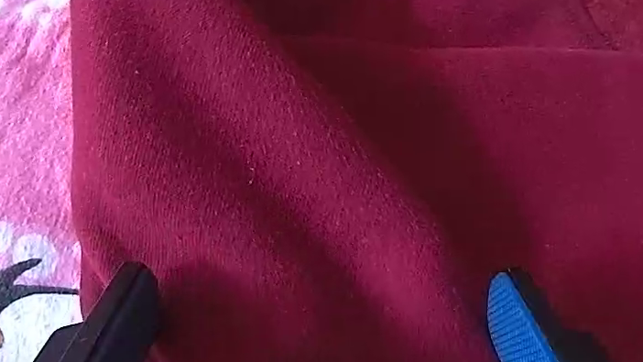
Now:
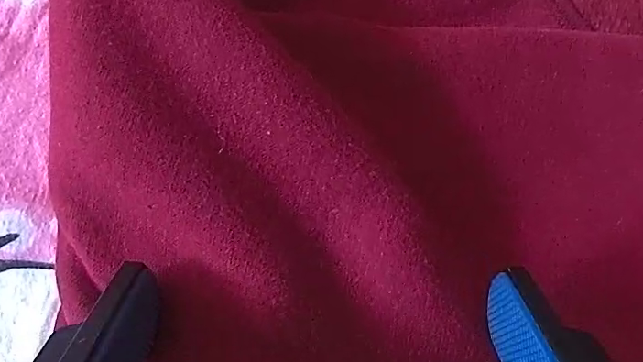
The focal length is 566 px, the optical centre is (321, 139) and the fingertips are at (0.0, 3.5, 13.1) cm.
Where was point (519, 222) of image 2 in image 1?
[541, 242]
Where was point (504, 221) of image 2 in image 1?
[525, 241]
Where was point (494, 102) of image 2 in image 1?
[517, 124]
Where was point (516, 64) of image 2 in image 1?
[538, 85]
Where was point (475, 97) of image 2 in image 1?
[498, 120]
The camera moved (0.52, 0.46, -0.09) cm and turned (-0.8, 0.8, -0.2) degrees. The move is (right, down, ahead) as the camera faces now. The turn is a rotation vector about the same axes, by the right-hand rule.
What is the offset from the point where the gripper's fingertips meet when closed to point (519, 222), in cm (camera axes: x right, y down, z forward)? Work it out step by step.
In image 1: (541, 242)
Lens distortion: too large to triangulate
Depth: about 13.6 cm
Right of the camera: about 5.0 cm
Down from the camera: about 2.1 cm
Offset = (right, down, depth) - fingertips = (5.0, 2.1, 13.6) - (0.0, 3.5, 13.1) = (5.0, -1.4, 0.5) cm
Would closing now pinch that exact spot? no
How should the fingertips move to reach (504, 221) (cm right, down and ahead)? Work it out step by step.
In image 1: (525, 241)
Lens distortion: too large to triangulate
Depth: about 13.6 cm
Right of the camera: about 4.6 cm
Down from the camera: about 2.1 cm
Offset = (right, down, depth) - fingertips = (4.6, 2.1, 13.6) - (0.0, 3.5, 13.1) = (4.6, -1.4, 0.5) cm
Would closing now pinch that exact spot? maybe
